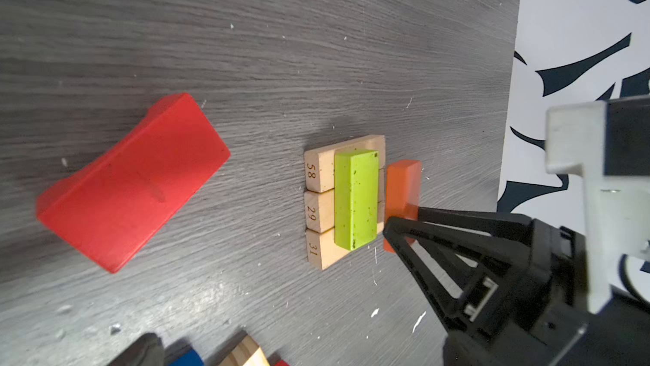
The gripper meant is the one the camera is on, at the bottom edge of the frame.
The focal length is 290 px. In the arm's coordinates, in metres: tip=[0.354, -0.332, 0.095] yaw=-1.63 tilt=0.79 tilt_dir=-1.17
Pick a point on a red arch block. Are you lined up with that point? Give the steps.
Red arch block: pixel (134, 179)
Where the gripper would land if lowered vertically: (194, 271)
Error right in the image ≈ -0.032 m
Error up in the image ≈ 0.051 m
Image right, in the arm's axes = (cos(yaw), sin(yaw)) = (cos(-1.63), sin(-1.63)) = (-0.059, -0.998)
Image up, in the arm's axes = (-sin(yaw), cos(yaw)) = (0.998, -0.059)
Move = error right × image right + error up × image up = -0.032 × (-0.059, -0.998) + 0.051 × (0.998, -0.059) = (0.053, 0.029) m
Goal = tip + move = (0.354, -0.332) + (0.053, 0.029) = (0.407, -0.303) m
Length of the move = √(0.053² + 0.029²) = 0.060 m
Lined up (within 0.02 m)? 0.060 ≥ 0.02, so no
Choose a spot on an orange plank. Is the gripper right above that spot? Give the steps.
Orange plank: pixel (403, 188)
Where the gripper would land if lowered vertically: (194, 271)
Error right in the image ≈ 0.118 m
Error up in the image ≈ 0.035 m
Image right, in the arm's axes = (cos(yaw), sin(yaw)) = (cos(-1.63), sin(-1.63)) = (-0.059, -0.998)
Image up, in the arm's axes = (-sin(yaw), cos(yaw)) = (0.998, -0.059)
Move = error right × image right + error up × image up = 0.118 × (-0.059, -0.998) + 0.035 × (0.998, -0.059) = (0.028, -0.120) m
Goal = tip + move = (0.354, -0.332) + (0.028, -0.120) = (0.382, -0.452) m
Length of the move = √(0.028² + (-0.120)²) = 0.123 m
Lined up (within 0.02 m)? 0.123 ≥ 0.02, so no
